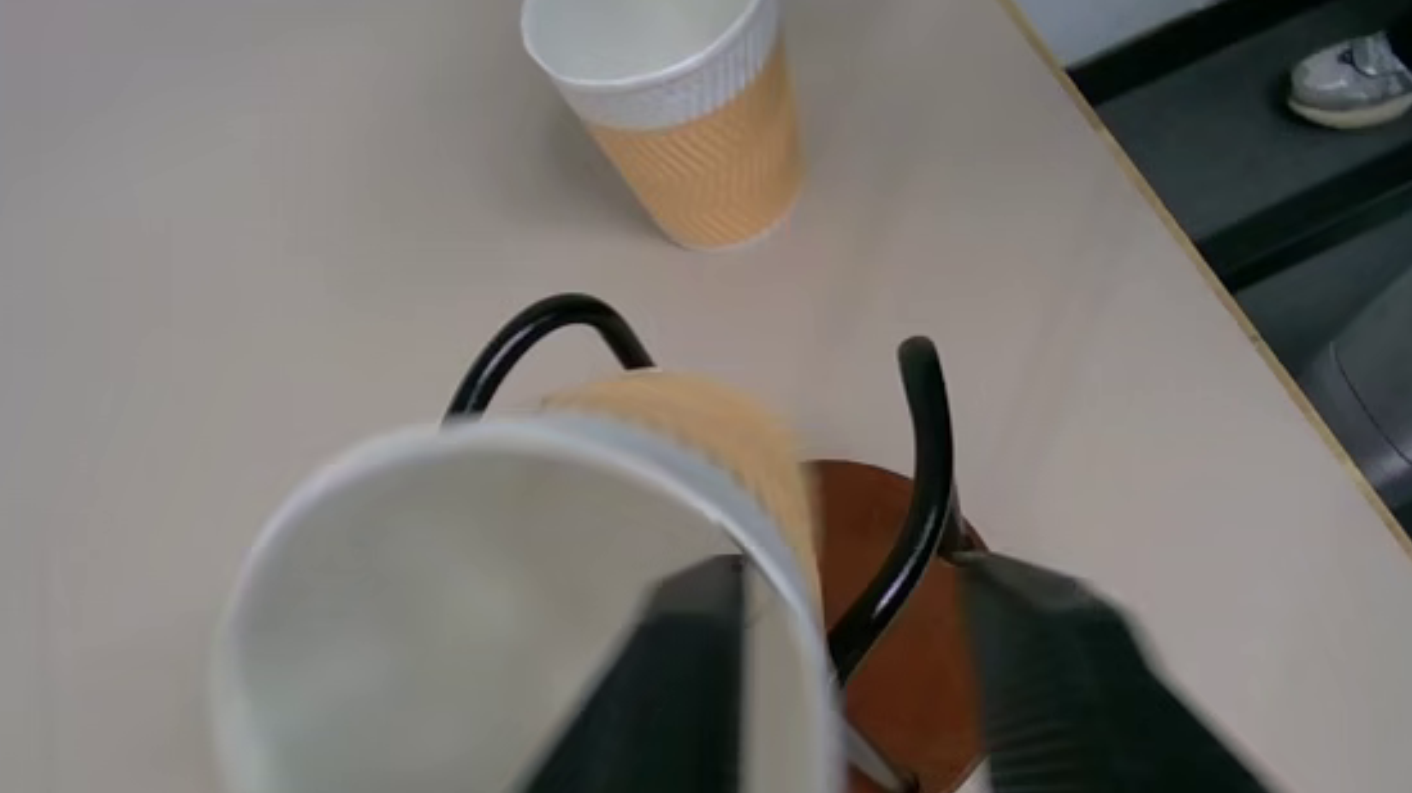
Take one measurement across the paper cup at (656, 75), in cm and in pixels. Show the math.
True span ~ 6.2 cm
Endpoints: (561, 89), (785, 57)
Apparent span = sqrt((785 - 561)**2 + (89 - 57)**2) = 226 px
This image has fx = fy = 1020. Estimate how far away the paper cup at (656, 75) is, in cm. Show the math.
Depth = focal length * true span / apparent span = 1020 * 6.2 / 226 = 28.0 cm
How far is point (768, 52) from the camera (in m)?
0.269
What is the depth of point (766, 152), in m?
0.294
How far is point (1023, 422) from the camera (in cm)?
28.5
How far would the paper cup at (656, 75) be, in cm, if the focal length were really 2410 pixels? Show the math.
Depth = focal length * true span / apparent span = 2410 * 6.2 / 226 = 66.1 cm
